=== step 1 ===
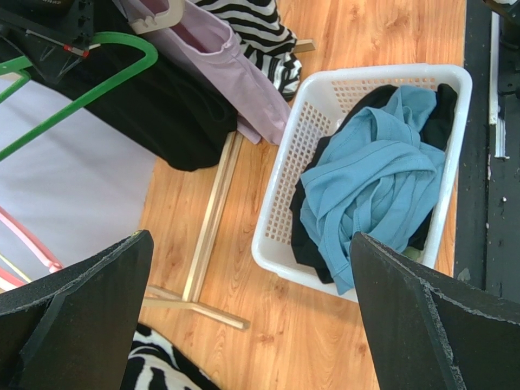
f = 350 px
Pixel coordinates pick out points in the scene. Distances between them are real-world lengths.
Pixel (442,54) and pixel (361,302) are 24.7 in apart.
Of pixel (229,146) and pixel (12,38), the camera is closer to pixel (12,38).
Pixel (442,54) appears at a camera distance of 24.4 in.
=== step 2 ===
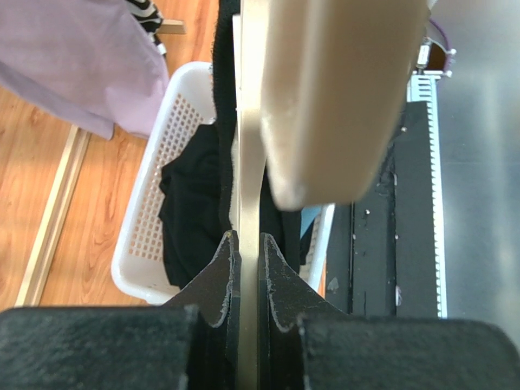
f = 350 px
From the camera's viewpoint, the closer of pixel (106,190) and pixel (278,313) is pixel (278,313).
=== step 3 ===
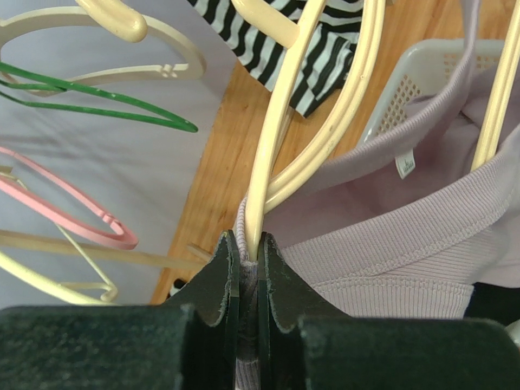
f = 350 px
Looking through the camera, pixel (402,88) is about 20.6 in away.
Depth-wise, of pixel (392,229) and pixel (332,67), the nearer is pixel (392,229).
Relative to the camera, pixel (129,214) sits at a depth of 29.7 in.
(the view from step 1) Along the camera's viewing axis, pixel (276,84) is 29.2 in out.
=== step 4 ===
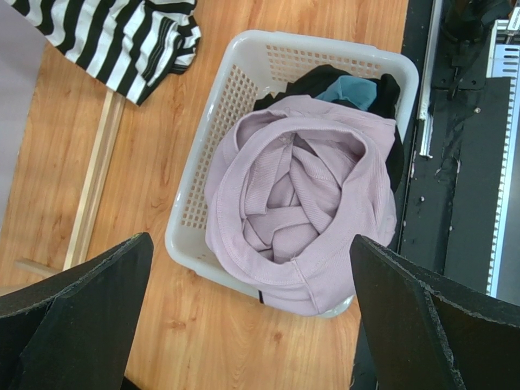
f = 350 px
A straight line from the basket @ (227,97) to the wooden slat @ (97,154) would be 10.7 in long.
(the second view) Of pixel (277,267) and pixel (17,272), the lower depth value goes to pixel (277,267).
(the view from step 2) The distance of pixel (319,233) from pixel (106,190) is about 15.0 in.
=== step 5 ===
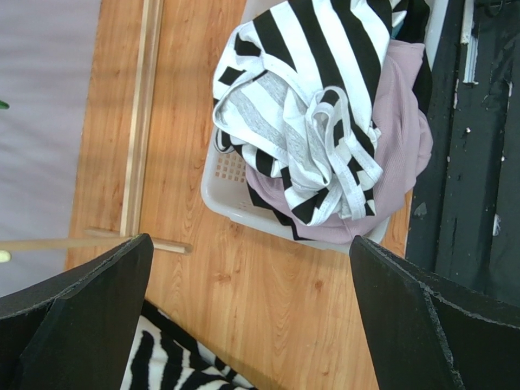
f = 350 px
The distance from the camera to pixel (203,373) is 20.7 in.
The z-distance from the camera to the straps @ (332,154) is 12.1 in.
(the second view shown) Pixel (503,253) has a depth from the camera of 19.7 in.
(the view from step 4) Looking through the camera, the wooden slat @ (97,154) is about 24.5 in away.
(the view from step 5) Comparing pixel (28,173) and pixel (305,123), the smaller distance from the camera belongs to pixel (305,123).
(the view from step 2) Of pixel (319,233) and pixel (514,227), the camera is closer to pixel (319,233).
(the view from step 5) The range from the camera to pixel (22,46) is 26.2 in.
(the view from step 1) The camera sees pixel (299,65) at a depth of 29.2 in.
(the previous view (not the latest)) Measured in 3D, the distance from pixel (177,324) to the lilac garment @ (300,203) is 13.9 in.
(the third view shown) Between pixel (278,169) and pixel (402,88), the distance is 11.2 in.
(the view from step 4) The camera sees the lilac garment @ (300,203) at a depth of 14.1 in.
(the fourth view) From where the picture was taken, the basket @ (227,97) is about 20.6 in away.
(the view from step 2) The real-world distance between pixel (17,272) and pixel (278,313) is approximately 26.0 in.
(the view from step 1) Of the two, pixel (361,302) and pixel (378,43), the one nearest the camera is pixel (361,302).
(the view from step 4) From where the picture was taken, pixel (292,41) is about 19.1 in away.
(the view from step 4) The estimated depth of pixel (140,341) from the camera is 23.4 in.
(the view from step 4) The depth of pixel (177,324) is 22.9 in.
